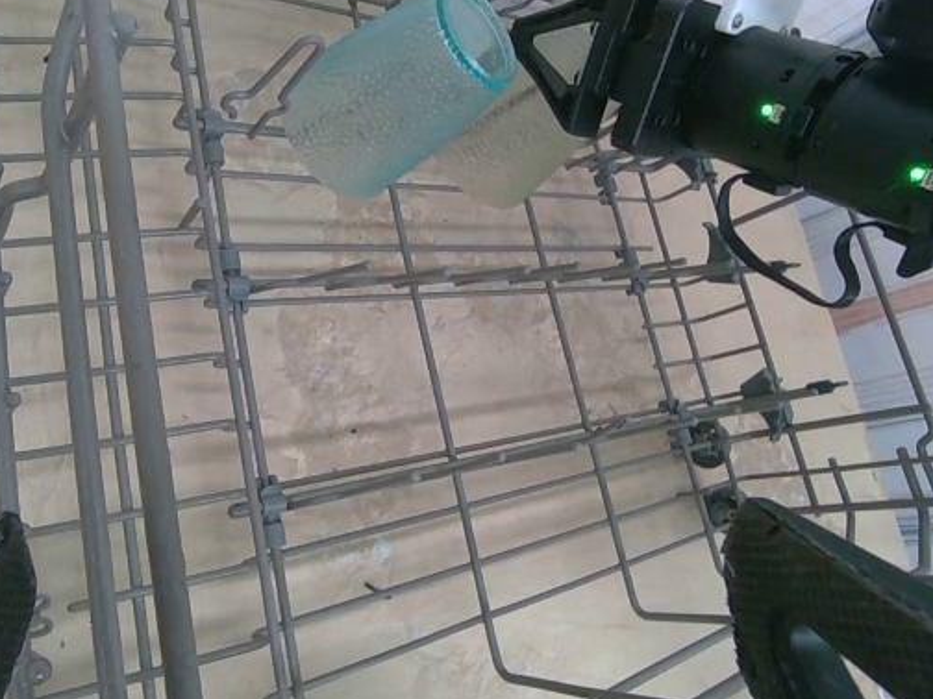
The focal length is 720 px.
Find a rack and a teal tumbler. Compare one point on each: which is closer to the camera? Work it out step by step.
Rack: at (393, 466), depth ≈ 40.0 cm
Teal tumbler: at (404, 82), depth ≈ 31.8 cm
Compare the depths: 31.8 < 40.0
Closer to the camera: teal tumbler
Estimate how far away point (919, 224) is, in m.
0.25
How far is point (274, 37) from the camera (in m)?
0.46
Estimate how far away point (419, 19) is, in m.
0.32
